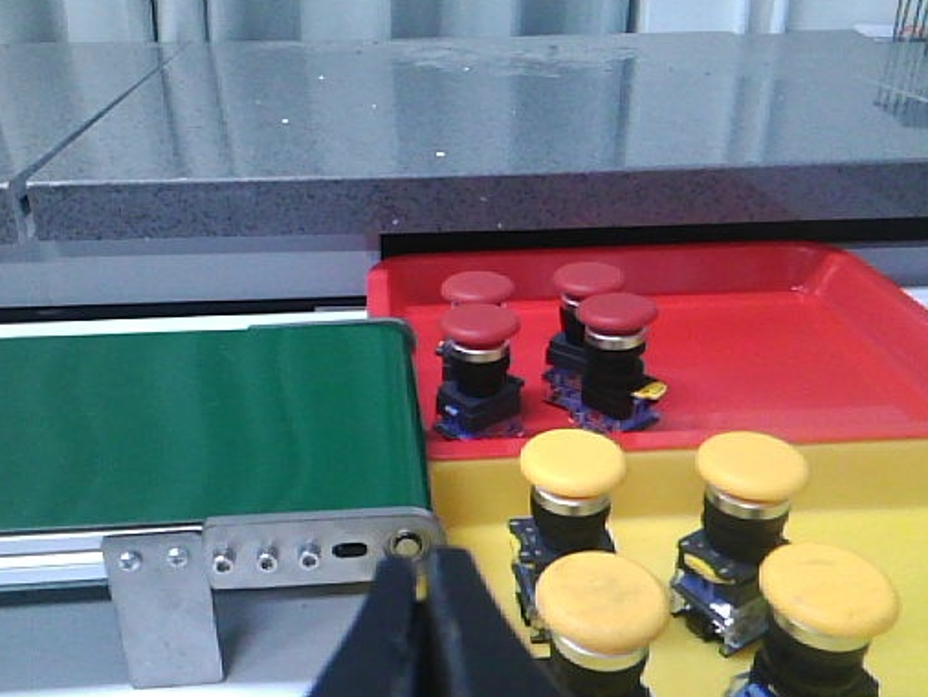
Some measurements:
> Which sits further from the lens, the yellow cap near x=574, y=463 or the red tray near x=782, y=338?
The red tray.
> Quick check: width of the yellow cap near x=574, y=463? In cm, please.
3.6 centimetres or so.
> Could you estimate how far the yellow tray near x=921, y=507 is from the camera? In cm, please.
Looks like 41.3 centimetres.
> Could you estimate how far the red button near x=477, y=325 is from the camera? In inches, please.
Around 16.3 inches.
